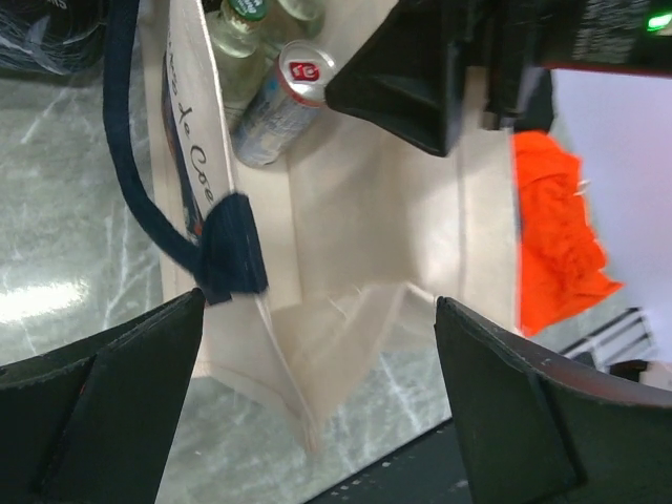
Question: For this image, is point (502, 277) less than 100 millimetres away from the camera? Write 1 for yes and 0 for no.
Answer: 0

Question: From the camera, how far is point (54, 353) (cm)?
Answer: About 9.1 centimetres.

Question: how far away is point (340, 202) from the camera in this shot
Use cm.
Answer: Somewhere near 36.9 centimetres.

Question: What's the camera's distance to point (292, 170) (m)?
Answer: About 0.429 metres.

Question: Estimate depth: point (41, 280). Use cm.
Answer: It's 31.6 centimetres away.

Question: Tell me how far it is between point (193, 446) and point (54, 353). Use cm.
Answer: 29.4 centimetres or so.

